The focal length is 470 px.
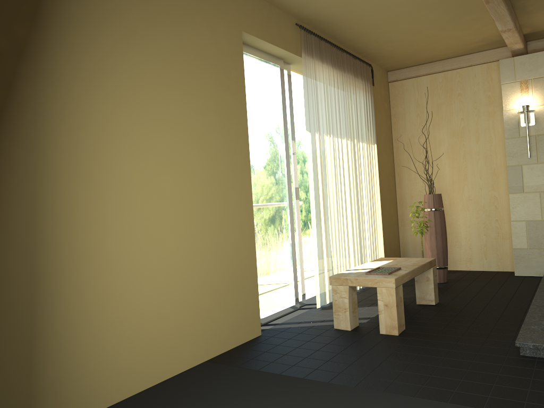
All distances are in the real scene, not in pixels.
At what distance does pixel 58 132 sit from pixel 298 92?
5699mm

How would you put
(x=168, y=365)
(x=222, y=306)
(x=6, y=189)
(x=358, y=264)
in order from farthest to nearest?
1. (x=358, y=264)
2. (x=222, y=306)
3. (x=168, y=365)
4. (x=6, y=189)

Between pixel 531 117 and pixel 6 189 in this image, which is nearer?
pixel 6 189

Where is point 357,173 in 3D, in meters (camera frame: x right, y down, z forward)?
(0.93, -0.25, 5.14)

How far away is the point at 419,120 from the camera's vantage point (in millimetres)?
6120

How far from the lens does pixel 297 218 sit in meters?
4.48

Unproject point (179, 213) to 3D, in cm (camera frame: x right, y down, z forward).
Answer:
(-57, 11, 292)

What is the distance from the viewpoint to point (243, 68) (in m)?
3.58

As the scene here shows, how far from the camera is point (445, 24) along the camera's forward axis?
471 centimetres

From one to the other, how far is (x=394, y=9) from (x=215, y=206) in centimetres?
252

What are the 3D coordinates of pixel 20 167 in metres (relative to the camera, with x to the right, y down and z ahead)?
(-1.12, -0.13, 2.11)

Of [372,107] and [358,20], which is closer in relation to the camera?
[358,20]

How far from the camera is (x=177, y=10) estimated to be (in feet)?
9.89

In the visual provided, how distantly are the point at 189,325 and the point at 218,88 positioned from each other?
1611 mm

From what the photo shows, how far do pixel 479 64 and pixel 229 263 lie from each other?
4267mm

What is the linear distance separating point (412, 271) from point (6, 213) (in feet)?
9.21

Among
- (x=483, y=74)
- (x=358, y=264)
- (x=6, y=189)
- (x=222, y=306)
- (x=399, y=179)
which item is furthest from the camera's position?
(x=399, y=179)

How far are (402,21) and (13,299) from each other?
13.4 feet

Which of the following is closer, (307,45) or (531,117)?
(307,45)

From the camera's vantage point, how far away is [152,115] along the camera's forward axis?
9.13 feet

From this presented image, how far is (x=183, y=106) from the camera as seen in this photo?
118 inches

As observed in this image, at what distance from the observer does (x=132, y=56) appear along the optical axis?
268cm

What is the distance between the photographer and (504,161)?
5.58 meters
